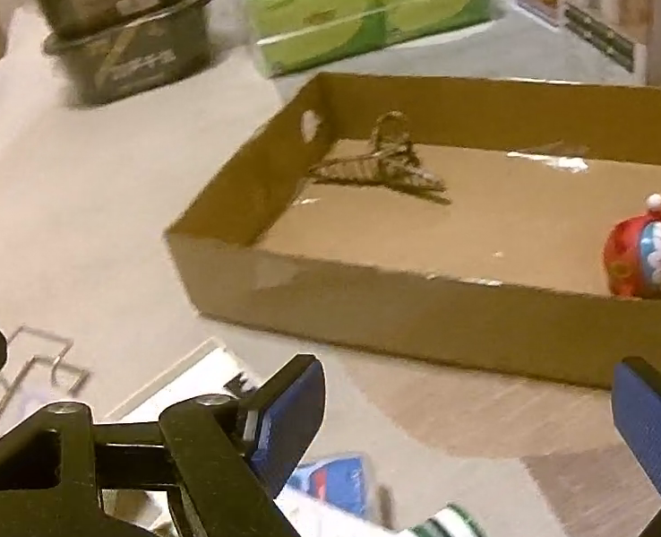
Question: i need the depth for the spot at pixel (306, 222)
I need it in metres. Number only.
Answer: 0.472

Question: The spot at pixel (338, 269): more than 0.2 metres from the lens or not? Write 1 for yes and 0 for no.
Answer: 1

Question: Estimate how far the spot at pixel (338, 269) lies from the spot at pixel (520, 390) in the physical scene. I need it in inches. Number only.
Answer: 4.4

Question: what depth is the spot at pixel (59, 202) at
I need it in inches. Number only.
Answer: 22.5

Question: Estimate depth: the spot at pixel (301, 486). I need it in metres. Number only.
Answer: 0.281

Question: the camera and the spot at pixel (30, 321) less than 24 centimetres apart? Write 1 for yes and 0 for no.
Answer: 0

